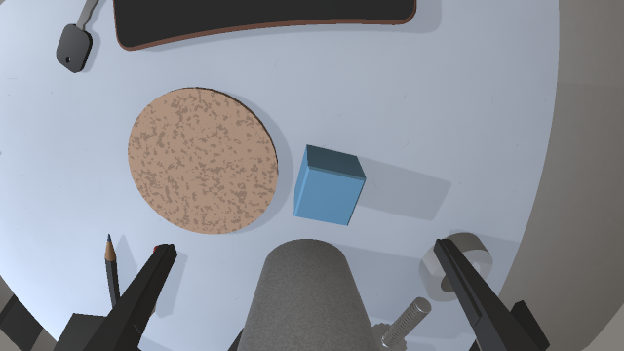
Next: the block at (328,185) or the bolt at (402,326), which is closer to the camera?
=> the block
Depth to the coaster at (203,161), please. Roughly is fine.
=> 15 centimetres
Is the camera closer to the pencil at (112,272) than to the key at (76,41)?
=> no
